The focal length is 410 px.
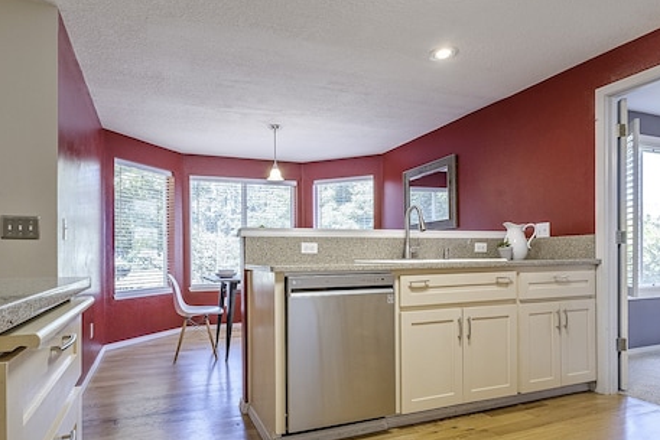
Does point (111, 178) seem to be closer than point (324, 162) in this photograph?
Yes

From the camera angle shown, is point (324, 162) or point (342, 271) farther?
point (324, 162)

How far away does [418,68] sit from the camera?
3.19m

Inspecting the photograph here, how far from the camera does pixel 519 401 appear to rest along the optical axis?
256 cm

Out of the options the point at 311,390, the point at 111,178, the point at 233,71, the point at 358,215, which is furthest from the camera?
the point at 358,215

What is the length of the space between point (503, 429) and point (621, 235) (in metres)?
1.61

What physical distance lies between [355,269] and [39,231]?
66.7 inches

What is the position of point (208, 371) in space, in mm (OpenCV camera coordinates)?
(-995, 1243, 3232)

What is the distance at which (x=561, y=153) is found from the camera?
3.22 metres

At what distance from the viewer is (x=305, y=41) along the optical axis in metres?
2.72

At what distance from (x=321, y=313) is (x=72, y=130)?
6.81 feet

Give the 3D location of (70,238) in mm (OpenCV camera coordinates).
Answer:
(-1628, 122, 2492)

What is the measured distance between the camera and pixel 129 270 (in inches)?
174

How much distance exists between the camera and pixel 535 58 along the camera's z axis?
120 inches

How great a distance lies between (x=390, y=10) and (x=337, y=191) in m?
3.79

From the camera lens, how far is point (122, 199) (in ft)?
14.5

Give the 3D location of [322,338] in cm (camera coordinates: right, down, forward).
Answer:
(-4, 59, 200)

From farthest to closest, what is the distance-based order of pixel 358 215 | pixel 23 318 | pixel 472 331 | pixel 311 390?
pixel 358 215 > pixel 472 331 > pixel 311 390 > pixel 23 318

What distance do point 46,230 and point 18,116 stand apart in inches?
24.1

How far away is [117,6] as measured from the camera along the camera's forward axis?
7.43ft

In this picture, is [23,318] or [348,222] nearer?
[23,318]

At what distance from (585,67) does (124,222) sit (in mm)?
4411

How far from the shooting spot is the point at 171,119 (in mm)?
4127
